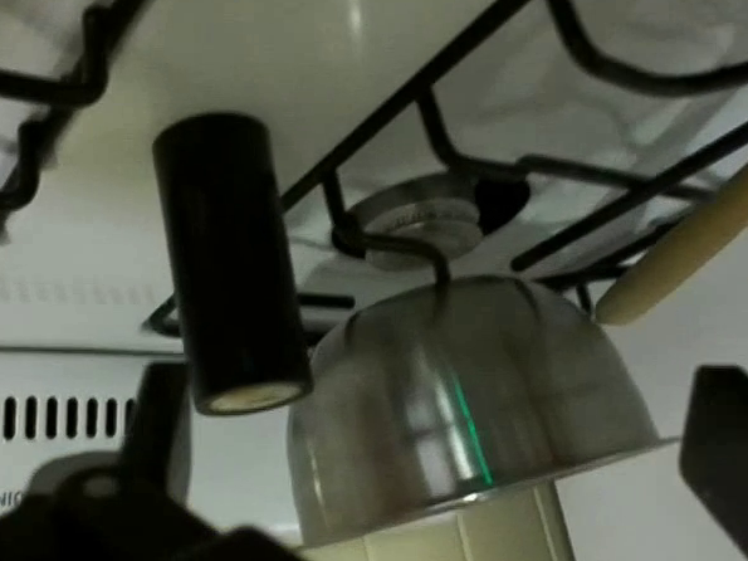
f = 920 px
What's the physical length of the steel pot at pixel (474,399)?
approx. 14.1cm
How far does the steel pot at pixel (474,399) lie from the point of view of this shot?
approx. 35.4cm
